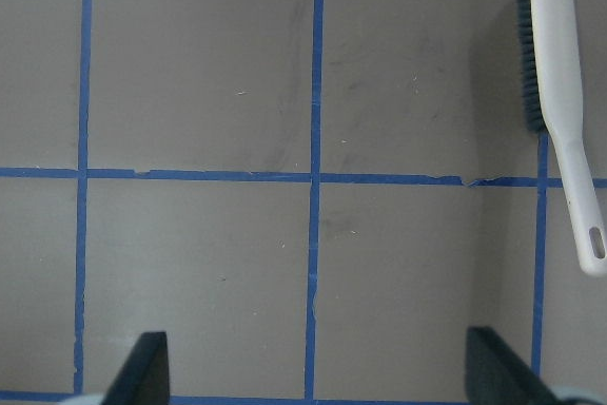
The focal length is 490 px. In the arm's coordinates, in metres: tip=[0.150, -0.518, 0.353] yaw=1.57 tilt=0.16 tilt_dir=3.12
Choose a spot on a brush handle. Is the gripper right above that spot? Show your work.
Brush handle: pixel (593, 250)
Going straight down, the gripper lands at: (292, 238)
Gap right in the picture ≈ 0.261 m
Gap up in the picture ≈ -0.007 m
Picture right, in the arm's axes = (cos(yaw), sin(yaw)) = (cos(1.57), sin(1.57)) = (0.001, 1.000)
Picture up, in the arm's axes = (-sin(yaw), cos(yaw)) = (-1.000, 0.001)
Move = gap right * picture right + gap up * picture up = 0.261 * (0.001, 1.000) + (-0.007) * (-1.000, 0.001) = (0.007, 0.261) m
Target = tip + move = (0.150, -0.518) + (0.007, 0.261) = (0.157, -0.257) m
Length of the move = sqrt(0.007^2 + 0.261^2) = 0.261 m
Lined up (within 0.02 m)? 0.261 >= 0.02, so no
